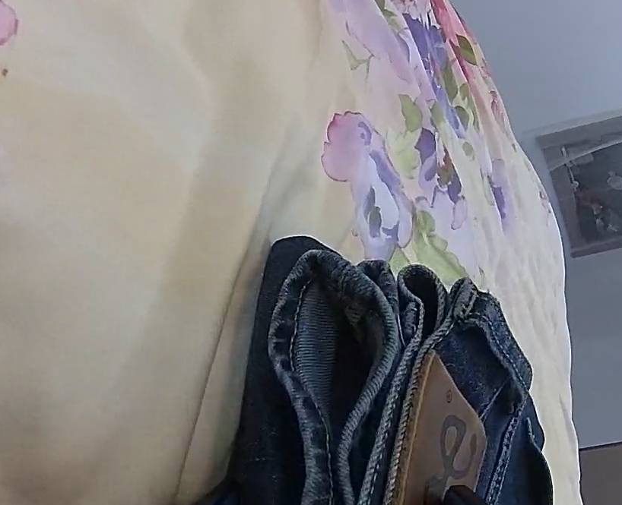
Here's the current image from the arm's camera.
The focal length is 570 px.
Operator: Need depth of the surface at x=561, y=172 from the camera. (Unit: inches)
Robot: 90.7 inches.
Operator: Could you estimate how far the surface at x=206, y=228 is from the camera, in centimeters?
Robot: 15.1 centimeters.
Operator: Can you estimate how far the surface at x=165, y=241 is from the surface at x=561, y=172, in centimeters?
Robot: 246.7 centimeters.
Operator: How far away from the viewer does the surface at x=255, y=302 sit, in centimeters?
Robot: 15.4 centimeters.
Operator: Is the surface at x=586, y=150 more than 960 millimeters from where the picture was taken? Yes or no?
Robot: Yes.
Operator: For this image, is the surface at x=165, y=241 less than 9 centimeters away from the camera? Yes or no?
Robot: No.
